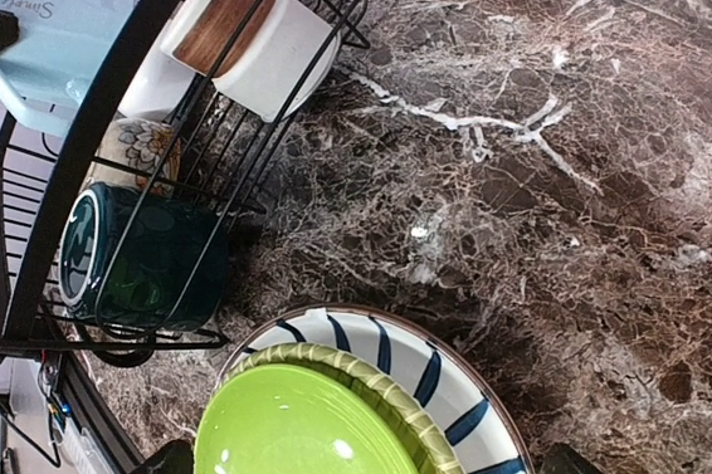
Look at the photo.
To put the lime-green plate located at 301,472 where the striped plate located at 461,402 is, should it go right or left in the photo?
Right

Which horizontal direction in the frame leads the lime-green plate located at 301,472 to the light blue mug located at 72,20?
Left

To decrease the distance from the light blue mug, which vertical direction in the image should the gripper take?
Up

Will the fingertips stop short of the striped plate located at 461,402 if the gripper is pushed forward 33 mm? True or false?
True

With respect to the picture, does the light blue mug head down or up to reach the striped plate located at 461,402?
Down

